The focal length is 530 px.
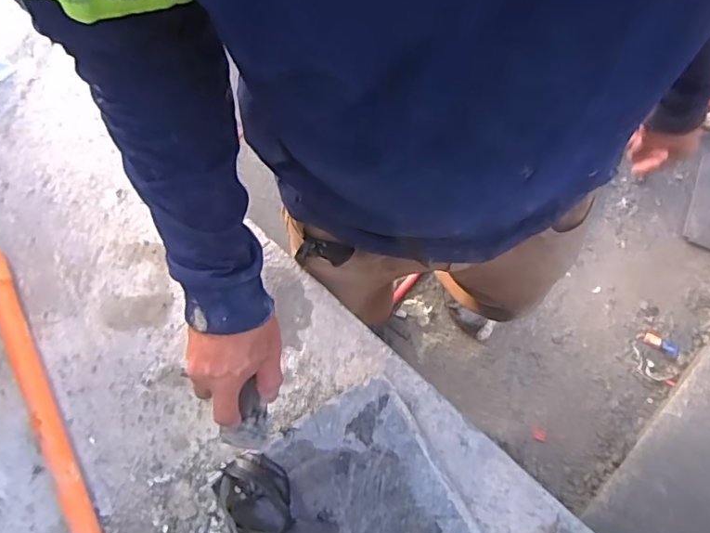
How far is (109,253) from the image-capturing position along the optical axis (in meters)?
0.617

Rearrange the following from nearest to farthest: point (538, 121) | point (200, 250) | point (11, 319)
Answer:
point (538, 121)
point (200, 250)
point (11, 319)

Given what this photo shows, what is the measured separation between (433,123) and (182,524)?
0.475 m

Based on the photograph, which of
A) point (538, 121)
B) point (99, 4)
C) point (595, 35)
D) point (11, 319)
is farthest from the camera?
point (11, 319)

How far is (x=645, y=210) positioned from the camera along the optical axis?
131.2 centimetres

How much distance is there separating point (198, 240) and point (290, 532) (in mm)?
303

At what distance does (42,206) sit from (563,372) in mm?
1112

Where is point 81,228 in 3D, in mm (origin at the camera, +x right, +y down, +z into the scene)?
(-313, -44, 626)

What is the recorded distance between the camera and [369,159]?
325 mm

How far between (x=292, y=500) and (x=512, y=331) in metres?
0.866

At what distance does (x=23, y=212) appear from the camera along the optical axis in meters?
0.632

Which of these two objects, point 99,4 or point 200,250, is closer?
point 99,4

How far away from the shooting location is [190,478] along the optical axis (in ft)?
1.853

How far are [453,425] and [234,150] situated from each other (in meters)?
0.358

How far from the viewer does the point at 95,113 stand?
0.651 metres

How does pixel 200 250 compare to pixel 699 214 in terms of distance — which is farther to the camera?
pixel 699 214

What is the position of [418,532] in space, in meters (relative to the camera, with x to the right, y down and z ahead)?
(0.063, 0.258, 0.523)

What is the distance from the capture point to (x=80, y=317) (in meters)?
0.607

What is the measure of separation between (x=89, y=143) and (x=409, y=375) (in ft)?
1.523

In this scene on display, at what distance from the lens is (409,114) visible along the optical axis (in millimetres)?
273

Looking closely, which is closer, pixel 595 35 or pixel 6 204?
pixel 595 35

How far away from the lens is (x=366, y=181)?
35.7cm

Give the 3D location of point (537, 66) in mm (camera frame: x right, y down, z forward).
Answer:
(85, -93, 242)
